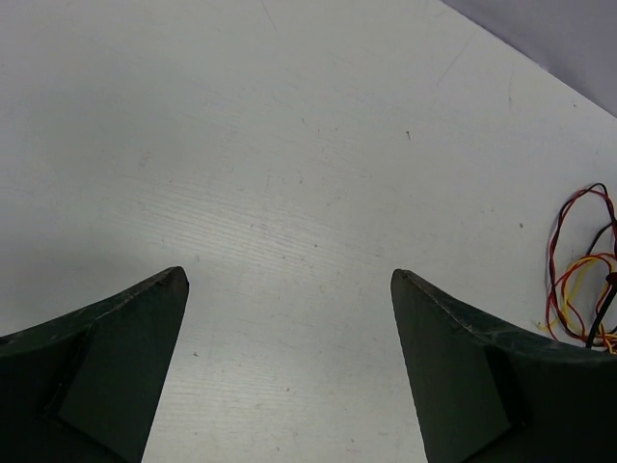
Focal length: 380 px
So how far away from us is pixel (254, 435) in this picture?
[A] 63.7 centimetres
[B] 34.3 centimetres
[B]

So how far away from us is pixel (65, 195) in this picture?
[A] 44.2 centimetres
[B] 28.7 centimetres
[B]

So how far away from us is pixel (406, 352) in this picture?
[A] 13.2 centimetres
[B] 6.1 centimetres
[A]

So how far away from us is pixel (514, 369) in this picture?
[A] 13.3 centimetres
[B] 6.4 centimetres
[B]

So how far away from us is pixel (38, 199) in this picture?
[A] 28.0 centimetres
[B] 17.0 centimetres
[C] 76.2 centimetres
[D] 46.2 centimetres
[A]

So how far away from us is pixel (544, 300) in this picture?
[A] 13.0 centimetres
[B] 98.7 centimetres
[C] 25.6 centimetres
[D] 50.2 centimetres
[D]

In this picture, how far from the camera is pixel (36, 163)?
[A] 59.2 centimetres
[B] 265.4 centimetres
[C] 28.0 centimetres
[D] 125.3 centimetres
[C]

